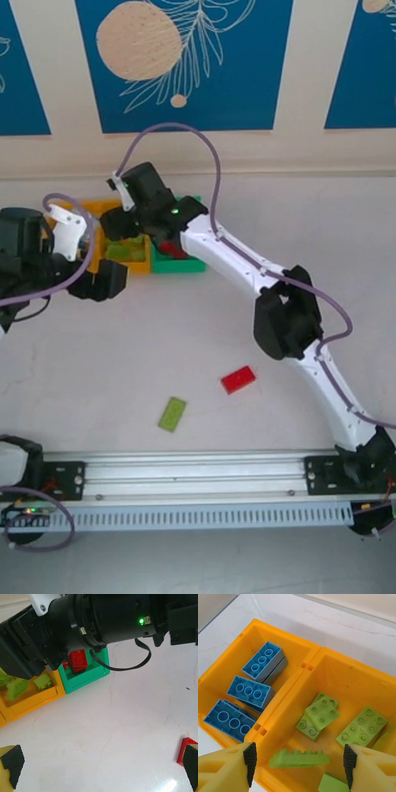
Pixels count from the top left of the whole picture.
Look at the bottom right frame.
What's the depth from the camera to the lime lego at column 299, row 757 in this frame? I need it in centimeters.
roughly 18.7 centimeters
